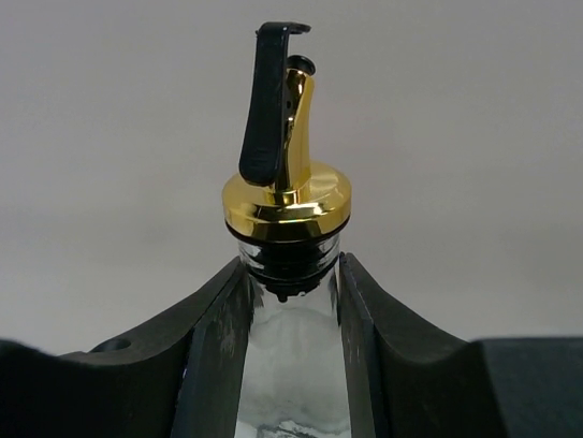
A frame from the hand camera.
**Which is the closer of the two, the surface at x=555, y=68 or the surface at x=89, y=166?**
The surface at x=555, y=68.

**Which is the closer of the two, the surface at x=487, y=203 or the surface at x=290, y=230?**
The surface at x=290, y=230.

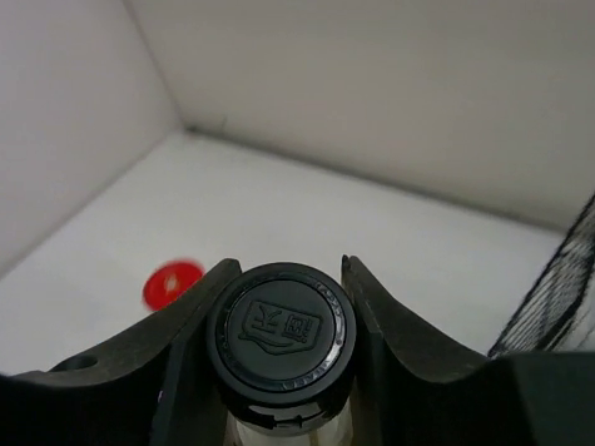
**Which is the closer of the two, the surface at x=13, y=355 or the surface at x=338, y=363?**
The surface at x=338, y=363.

**Which is the closer of the two, the surface at x=89, y=199 or the surface at x=362, y=301?**
The surface at x=362, y=301.

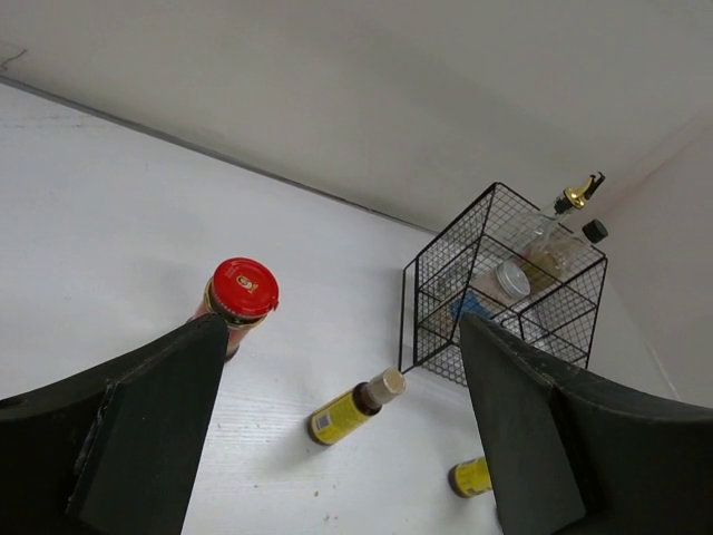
**Which is the closer of the two, the surface at x=619, y=328 or the surface at x=360, y=488?**
The surface at x=360, y=488.

**Which is the closer of the two, the surface at x=472, y=311 or the surface at x=296, y=457?**
The surface at x=296, y=457.

